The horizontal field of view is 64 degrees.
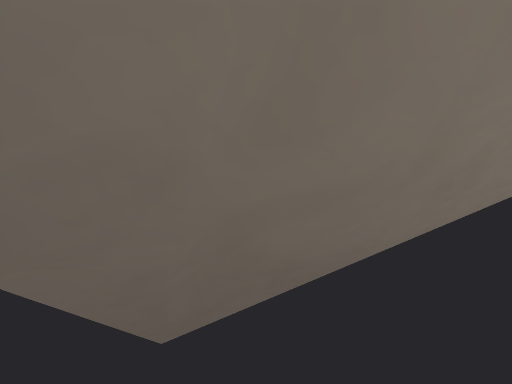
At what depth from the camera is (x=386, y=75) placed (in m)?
0.60

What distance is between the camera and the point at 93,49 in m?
0.41

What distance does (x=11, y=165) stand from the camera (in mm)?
493

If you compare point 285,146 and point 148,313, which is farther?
point 148,313

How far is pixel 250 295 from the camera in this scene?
4.223 feet

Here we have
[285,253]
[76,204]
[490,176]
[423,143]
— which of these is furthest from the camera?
[490,176]

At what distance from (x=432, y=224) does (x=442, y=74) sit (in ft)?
2.64

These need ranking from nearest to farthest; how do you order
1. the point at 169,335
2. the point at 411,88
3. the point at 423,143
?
1. the point at 411,88
2. the point at 423,143
3. the point at 169,335

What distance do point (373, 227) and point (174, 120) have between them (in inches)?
31.22

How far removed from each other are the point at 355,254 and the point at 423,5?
3.029ft

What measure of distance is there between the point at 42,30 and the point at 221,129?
0.26 m

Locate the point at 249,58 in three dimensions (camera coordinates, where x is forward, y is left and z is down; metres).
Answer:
(0.486, 0.008, -0.157)

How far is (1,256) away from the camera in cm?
64.0

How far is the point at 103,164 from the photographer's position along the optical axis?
1.799 ft

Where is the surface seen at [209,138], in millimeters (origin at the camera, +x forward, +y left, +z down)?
(582, 65, -75)

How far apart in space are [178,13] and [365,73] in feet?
0.96

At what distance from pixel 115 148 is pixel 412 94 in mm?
469

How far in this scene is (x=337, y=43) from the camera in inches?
20.32

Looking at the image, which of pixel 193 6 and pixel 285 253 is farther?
pixel 285 253

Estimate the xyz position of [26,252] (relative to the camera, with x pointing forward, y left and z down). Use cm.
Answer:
(65.5, 36.4, 9.6)

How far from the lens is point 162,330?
1.26 metres

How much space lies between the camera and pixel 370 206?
1019mm

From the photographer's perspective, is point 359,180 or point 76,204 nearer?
point 76,204
